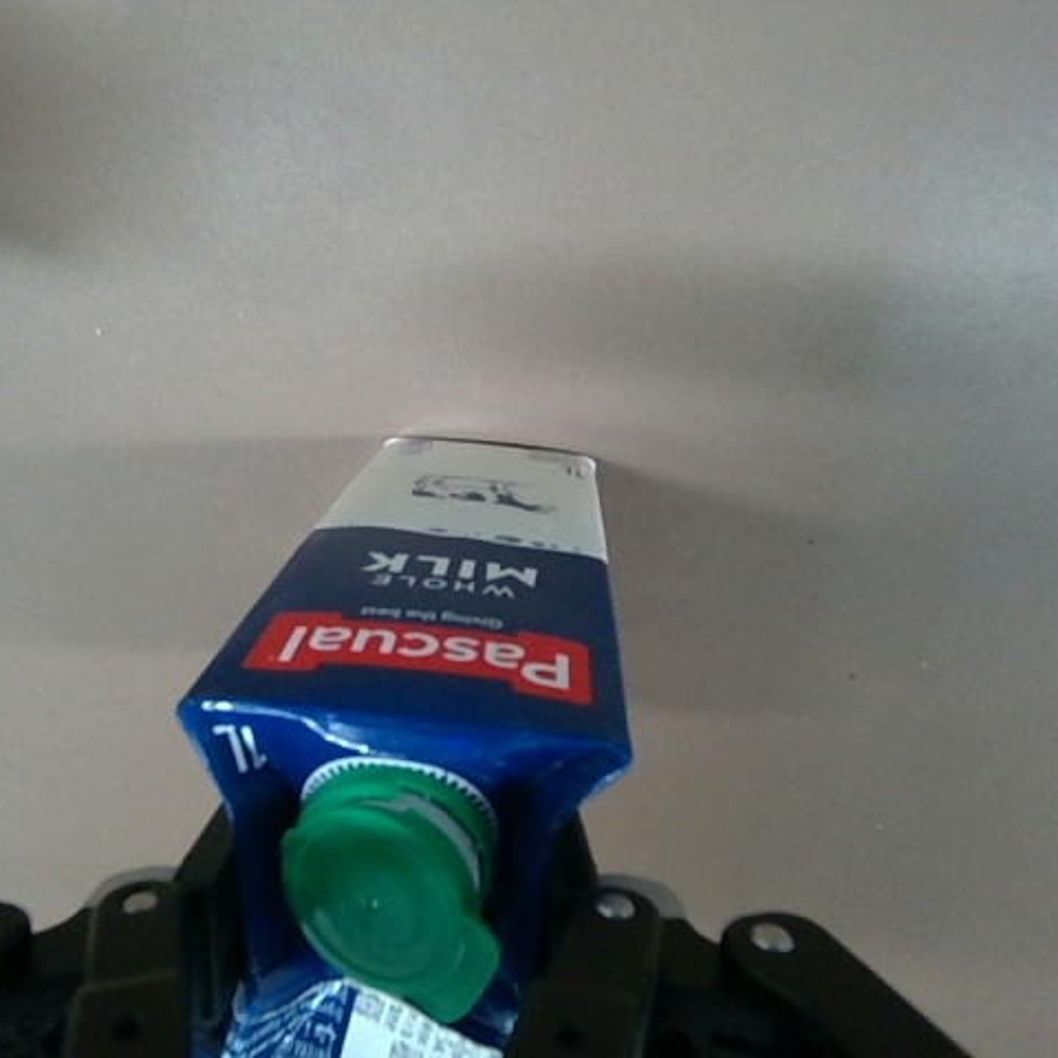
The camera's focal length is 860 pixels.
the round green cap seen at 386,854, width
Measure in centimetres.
My estimate is 2.9 centimetres.
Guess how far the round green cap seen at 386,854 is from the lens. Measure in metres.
About 0.115 metres from the camera.
